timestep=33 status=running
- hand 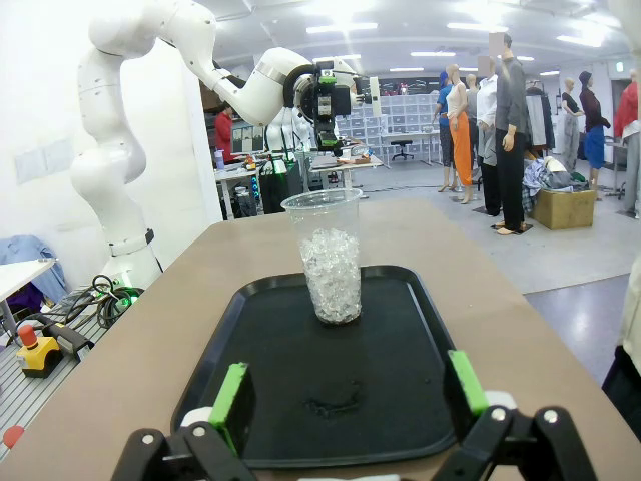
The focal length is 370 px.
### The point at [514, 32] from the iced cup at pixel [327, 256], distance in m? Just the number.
5.62

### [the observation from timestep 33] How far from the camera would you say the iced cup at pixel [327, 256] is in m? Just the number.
0.38

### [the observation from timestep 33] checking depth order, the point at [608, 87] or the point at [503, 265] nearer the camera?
point at [503, 265]

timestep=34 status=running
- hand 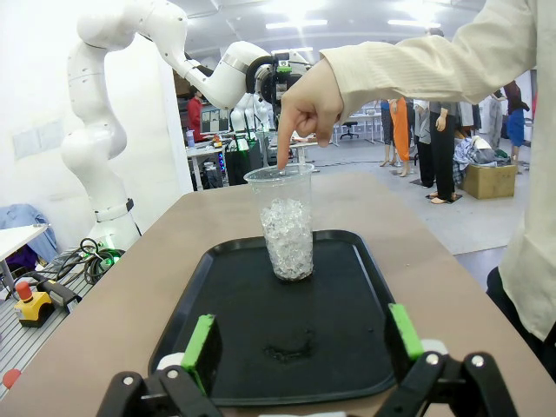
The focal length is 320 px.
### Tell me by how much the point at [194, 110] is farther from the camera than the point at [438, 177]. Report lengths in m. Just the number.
1.04

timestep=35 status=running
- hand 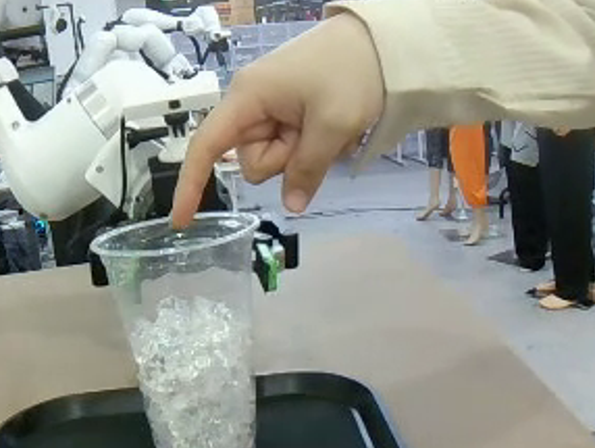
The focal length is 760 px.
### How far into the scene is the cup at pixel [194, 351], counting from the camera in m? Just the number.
0.37

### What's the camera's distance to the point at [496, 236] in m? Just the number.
4.34

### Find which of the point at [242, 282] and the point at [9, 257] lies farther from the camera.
point at [9, 257]

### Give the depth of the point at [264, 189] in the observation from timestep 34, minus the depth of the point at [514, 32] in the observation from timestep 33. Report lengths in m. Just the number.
-3.66

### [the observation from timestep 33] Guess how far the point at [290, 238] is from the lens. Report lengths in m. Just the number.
0.75

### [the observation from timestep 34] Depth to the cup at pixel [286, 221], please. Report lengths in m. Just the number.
0.38

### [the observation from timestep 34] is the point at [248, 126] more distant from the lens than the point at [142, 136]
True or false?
true

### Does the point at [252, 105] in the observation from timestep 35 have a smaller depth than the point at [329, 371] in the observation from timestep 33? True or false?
false

